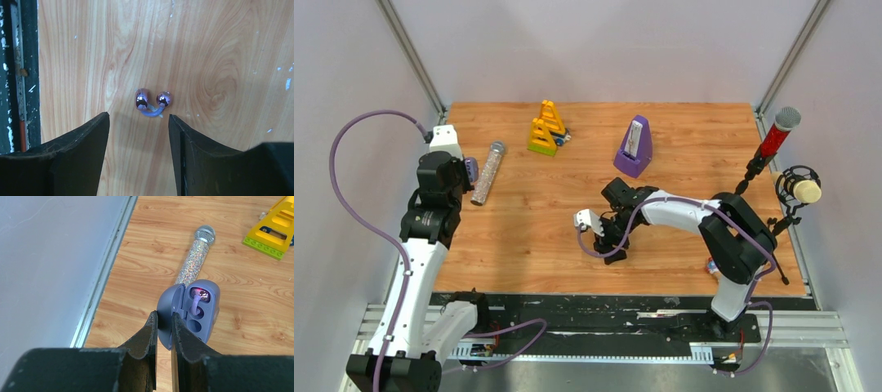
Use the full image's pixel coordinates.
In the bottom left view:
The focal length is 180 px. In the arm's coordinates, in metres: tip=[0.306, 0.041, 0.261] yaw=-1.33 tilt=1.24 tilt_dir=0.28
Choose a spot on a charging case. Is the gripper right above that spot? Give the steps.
Charging case: pixel (198, 310)
Spot straight below the gripper: (179, 342)
Offset right in the image ≈ 0.028 m
Offset up in the image ≈ 0.004 m
Image right, in the arm's axes = (cos(yaw), sin(yaw)) = (cos(-1.33), sin(-1.33)) = (0.238, -0.971)
Image up, in the arm's axes = (-sin(yaw), cos(yaw)) = (0.971, 0.238)
Move = offset right · image right + offset up · image up = 0.028 · (0.238, -0.971) + 0.004 · (0.971, 0.238) = (0.011, -0.026) m
Goal = tip + move = (0.306, 0.041) + (0.011, -0.026) = (0.317, 0.015) m
Length of the move = √(0.011² + (-0.026)²) = 0.028 m
Lined up (within 0.02 m)? 0.028 ≥ 0.02, so no
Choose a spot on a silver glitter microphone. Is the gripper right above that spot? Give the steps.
Silver glitter microphone: pixel (193, 261)
Spot straight below the gripper: (179, 342)
Offset right in the image ≈ 0.037 m
Offset up in the image ≈ 0.172 m
Image right, in the arm's axes = (cos(yaw), sin(yaw)) = (cos(-1.33), sin(-1.33)) = (0.238, -0.971)
Image up, in the arm's axes = (-sin(yaw), cos(yaw)) = (0.971, 0.238)
Move = offset right · image right + offset up · image up = 0.037 · (0.238, -0.971) + 0.172 · (0.971, 0.238) = (0.176, 0.005) m
Goal = tip + move = (0.306, 0.041) + (0.176, 0.005) = (0.482, 0.046) m
Length of the move = √(0.176² + 0.005²) = 0.176 m
Lined up (within 0.02 m)? 0.176 ≥ 0.02, so no
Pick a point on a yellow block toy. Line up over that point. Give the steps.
Yellow block toy: pixel (285, 224)
Spot straight below the gripper: (179, 342)
Offset right in the image ≈ 0.218 m
Offset up in the image ≈ 0.218 m
Image right, in the arm's axes = (cos(yaw), sin(yaw)) = (cos(-1.33), sin(-1.33)) = (0.238, -0.971)
Image up, in the arm's axes = (-sin(yaw), cos(yaw)) = (0.971, 0.238)
Move = offset right · image right + offset up · image up = 0.218 · (0.238, -0.971) + 0.218 · (0.971, 0.238) = (0.264, -0.160) m
Goal = tip + move = (0.306, 0.041) + (0.264, -0.160) = (0.570, -0.119) m
Length of the move = √(0.264² + (-0.160)²) = 0.309 m
Lined up to begin with (within 0.02 m)? 0.309 ≥ 0.02, so no
